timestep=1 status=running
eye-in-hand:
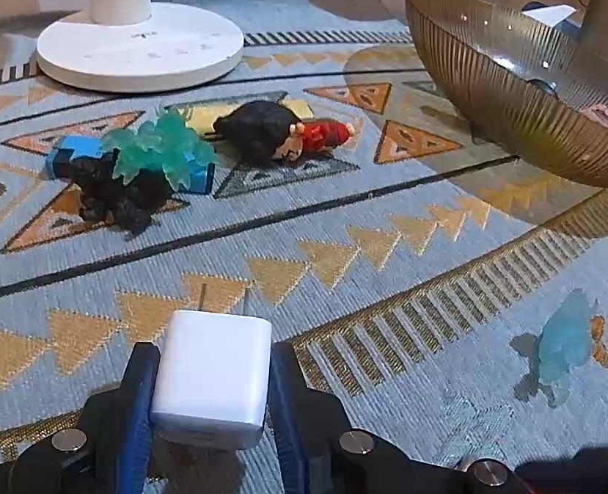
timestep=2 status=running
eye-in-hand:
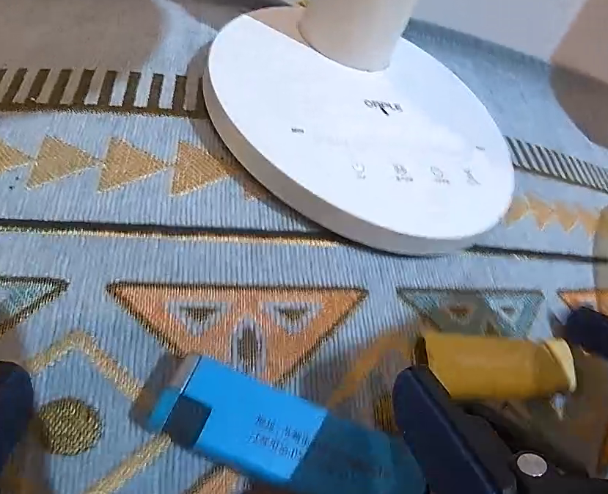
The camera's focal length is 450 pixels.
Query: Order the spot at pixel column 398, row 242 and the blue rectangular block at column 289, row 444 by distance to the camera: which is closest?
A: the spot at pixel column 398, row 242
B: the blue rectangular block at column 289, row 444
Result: B
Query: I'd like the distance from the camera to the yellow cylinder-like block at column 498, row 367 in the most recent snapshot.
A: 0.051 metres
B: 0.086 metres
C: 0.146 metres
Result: C
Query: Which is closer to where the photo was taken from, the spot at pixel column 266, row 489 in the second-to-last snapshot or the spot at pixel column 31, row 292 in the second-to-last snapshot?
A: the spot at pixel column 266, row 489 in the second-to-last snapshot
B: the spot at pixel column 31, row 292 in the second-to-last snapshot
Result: A
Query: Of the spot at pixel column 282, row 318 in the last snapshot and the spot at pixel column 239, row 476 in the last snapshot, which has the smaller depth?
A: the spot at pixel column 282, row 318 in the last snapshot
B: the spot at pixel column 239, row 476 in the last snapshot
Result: B
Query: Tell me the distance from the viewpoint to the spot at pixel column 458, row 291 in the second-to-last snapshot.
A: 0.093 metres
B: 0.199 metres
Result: B
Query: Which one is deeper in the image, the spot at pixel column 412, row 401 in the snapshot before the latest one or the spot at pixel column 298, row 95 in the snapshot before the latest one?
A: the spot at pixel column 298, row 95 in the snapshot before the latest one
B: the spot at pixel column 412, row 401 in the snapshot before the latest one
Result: A
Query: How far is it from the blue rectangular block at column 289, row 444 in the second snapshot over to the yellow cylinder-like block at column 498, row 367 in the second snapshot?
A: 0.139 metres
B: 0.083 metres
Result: B
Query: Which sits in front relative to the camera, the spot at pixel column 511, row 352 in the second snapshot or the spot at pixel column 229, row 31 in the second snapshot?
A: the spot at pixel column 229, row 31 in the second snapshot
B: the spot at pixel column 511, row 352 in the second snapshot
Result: B
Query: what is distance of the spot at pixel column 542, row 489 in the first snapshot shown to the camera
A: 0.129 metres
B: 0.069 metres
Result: A
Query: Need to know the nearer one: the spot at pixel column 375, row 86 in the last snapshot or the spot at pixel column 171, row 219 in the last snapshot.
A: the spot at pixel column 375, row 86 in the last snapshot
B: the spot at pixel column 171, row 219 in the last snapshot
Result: B
